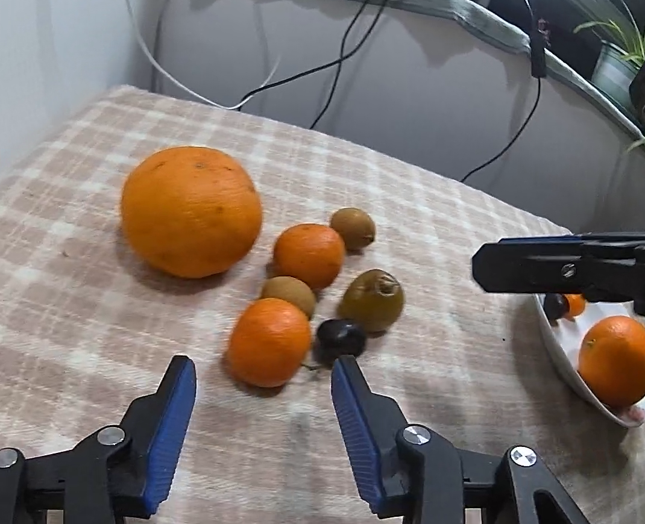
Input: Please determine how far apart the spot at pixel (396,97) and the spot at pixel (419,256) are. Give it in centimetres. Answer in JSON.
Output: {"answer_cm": 30.7}
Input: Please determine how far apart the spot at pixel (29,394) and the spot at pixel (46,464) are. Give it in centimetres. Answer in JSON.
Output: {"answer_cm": 7.6}
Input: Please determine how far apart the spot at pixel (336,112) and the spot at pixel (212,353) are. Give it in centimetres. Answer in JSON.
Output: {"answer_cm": 42.1}
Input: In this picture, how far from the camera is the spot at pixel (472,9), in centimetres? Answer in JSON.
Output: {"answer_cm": 36.7}
